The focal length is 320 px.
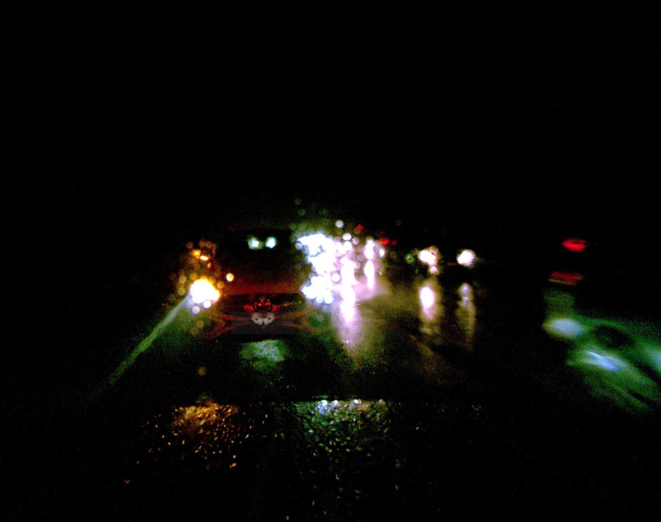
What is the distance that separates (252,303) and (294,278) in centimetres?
91

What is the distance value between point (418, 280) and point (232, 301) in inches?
353

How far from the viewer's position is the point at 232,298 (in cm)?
377

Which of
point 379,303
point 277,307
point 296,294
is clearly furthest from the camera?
point 379,303

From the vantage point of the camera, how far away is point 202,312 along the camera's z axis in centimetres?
391

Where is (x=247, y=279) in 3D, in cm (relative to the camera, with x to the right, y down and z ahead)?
(-113, 25, 430)

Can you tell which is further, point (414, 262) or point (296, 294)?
point (414, 262)

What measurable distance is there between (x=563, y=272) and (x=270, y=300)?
282 cm

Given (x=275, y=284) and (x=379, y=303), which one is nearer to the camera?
(x=275, y=284)

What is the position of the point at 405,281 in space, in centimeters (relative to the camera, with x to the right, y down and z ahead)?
(244, 66, 1126)

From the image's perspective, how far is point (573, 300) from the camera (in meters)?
3.03

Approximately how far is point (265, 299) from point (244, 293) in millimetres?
292

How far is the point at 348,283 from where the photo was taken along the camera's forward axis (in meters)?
8.39

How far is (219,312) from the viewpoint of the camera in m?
3.64

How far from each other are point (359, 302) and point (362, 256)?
13.7 m

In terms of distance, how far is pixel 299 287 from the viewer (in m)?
4.18

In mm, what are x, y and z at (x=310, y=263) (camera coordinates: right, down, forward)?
(-289, 35, 4631)

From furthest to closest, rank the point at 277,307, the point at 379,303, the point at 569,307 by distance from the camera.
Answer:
the point at 379,303 → the point at 277,307 → the point at 569,307

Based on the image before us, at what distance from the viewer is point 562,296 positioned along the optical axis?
3.14 meters

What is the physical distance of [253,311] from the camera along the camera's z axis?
373 cm

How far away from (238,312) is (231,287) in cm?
43

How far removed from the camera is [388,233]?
68.9m

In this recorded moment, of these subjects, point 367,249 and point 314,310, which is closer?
point 314,310
